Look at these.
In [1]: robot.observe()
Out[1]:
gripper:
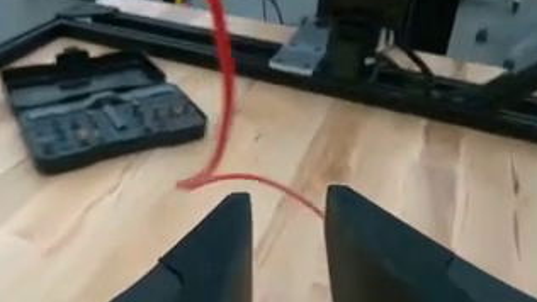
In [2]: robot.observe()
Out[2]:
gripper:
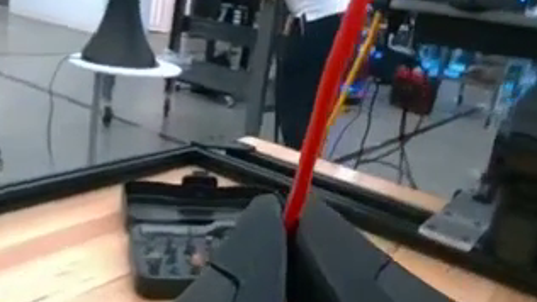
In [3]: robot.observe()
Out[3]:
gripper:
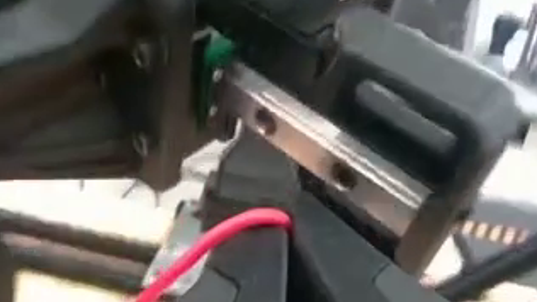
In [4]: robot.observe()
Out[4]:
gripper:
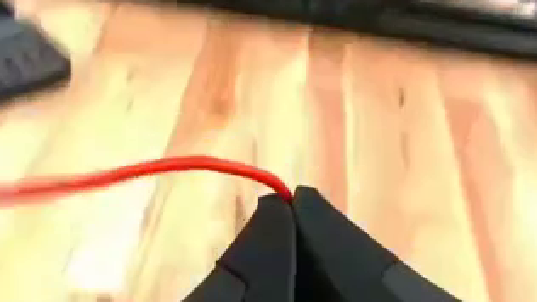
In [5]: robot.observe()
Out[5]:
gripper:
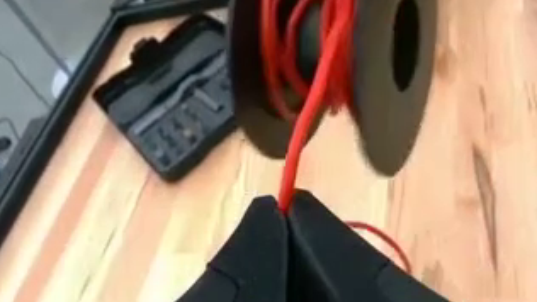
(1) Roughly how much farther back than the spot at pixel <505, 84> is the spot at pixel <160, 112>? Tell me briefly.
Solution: 0.097m.
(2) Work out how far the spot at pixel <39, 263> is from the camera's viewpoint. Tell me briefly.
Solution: I'd estimate 0.480m.
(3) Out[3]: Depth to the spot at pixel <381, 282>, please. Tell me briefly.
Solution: It's about 0.070m away.
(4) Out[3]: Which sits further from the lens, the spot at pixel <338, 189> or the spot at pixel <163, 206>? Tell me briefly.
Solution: It's the spot at pixel <163, 206>.
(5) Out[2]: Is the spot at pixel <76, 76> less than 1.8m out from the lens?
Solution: no
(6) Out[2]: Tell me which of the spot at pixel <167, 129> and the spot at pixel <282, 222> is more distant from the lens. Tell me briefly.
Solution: The spot at pixel <167, 129> is further away.
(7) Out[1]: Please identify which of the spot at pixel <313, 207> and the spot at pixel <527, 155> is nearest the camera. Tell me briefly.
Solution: Looks like the spot at pixel <313, 207>.
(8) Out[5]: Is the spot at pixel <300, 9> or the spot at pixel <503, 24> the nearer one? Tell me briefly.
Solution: The spot at pixel <300, 9> is in front.
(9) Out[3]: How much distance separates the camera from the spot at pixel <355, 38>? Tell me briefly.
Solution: The camera is 0.116m from the spot at pixel <355, 38>.
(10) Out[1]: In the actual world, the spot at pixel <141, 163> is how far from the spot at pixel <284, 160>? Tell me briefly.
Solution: My estimate is 0.127m.
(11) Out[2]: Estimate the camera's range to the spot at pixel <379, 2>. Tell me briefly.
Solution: The spot at pixel <379, 2> sits about 0.958m away.
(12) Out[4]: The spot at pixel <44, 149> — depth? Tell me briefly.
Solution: Looks like 0.385m.
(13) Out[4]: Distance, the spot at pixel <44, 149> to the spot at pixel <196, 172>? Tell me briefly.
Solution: Around 0.109m.
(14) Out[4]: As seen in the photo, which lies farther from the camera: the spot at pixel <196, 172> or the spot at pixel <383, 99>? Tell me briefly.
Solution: That would be the spot at pixel <383, 99>.
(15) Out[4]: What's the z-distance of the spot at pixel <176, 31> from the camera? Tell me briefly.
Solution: 0.513m, roughly.
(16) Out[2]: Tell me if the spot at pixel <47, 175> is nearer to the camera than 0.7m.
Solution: yes
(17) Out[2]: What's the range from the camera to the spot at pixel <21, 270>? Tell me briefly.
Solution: 0.391m from the camera.
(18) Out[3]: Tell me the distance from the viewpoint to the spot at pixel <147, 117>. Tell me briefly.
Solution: 0.124m, roughly.
